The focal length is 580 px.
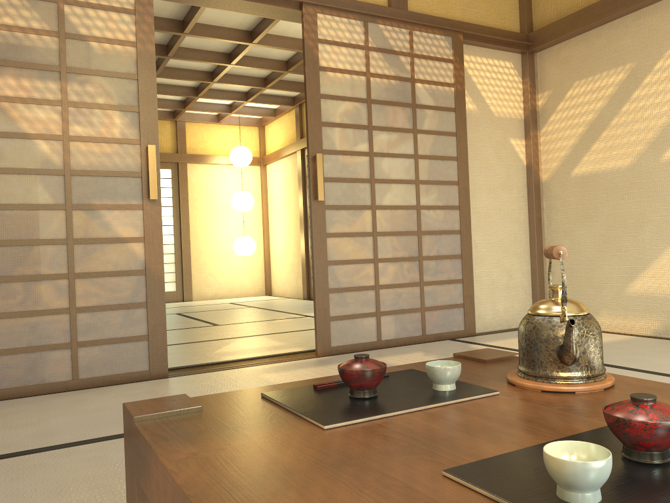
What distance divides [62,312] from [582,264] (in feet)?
11.8

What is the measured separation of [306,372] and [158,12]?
4.09m

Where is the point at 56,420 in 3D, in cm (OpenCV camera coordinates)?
(-115, 70, 240)

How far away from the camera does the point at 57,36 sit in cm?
303

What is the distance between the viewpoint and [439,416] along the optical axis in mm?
1033

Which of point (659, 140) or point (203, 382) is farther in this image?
point (659, 140)

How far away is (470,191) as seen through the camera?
447 cm

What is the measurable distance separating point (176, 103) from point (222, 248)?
2.42 metres

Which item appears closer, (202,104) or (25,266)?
(25,266)

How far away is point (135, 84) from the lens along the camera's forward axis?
3.21 meters

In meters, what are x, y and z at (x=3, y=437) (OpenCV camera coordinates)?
(-1.25, 0.70, 2.19)

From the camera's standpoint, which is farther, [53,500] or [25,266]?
[25,266]

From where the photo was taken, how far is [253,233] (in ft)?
32.4

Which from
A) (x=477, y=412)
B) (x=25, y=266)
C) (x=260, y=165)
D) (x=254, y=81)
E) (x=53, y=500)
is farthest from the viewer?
(x=260, y=165)

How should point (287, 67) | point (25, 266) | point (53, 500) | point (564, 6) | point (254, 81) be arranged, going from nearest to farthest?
point (53, 500) → point (25, 266) → point (564, 6) → point (287, 67) → point (254, 81)

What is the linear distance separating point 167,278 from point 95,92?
20.9 feet

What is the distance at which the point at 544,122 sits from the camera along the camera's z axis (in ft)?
15.5

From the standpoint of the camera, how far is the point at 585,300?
4426 millimetres

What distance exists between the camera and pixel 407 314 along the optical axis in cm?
404

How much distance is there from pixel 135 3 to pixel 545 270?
11.7ft

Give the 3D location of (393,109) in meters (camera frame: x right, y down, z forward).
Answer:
(0.41, -0.98, 4.03)

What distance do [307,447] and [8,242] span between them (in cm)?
258

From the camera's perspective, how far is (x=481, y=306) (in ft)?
14.8
